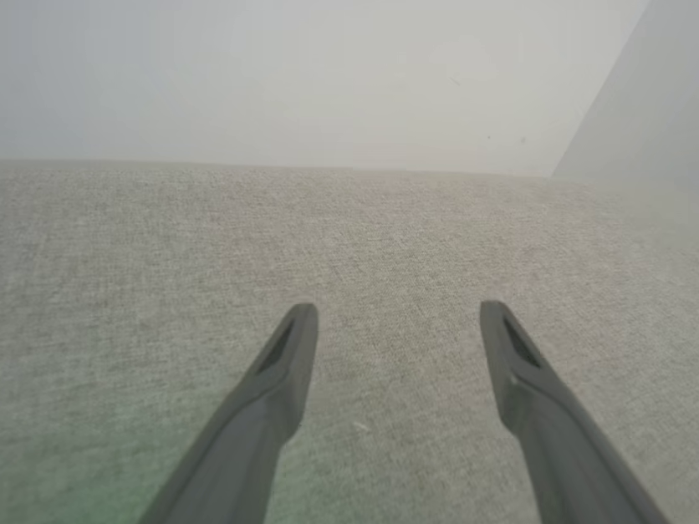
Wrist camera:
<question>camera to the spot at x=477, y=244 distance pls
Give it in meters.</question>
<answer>Estimated at 0.184 meters.</answer>
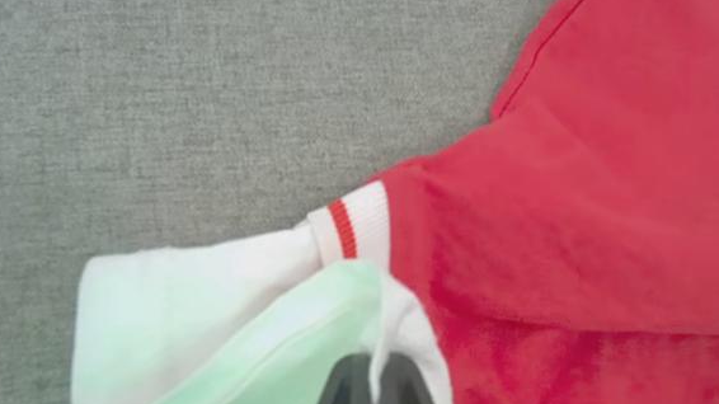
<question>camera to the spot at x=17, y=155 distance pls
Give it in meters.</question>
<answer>Estimated at 0.146 meters.</answer>
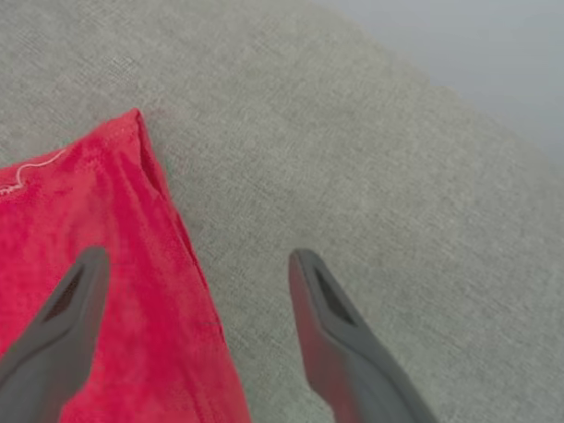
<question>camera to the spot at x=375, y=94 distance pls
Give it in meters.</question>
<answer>Estimated at 0.232 meters.</answer>
